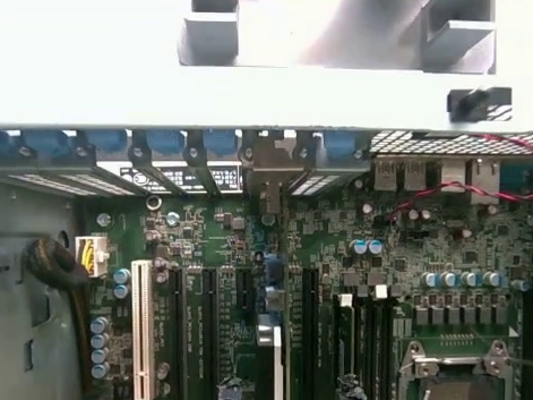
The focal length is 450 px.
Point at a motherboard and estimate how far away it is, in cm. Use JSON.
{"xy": [378, 288], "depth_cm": 26.3}
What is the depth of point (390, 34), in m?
0.288
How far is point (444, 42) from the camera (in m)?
0.269
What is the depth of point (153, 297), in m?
0.272
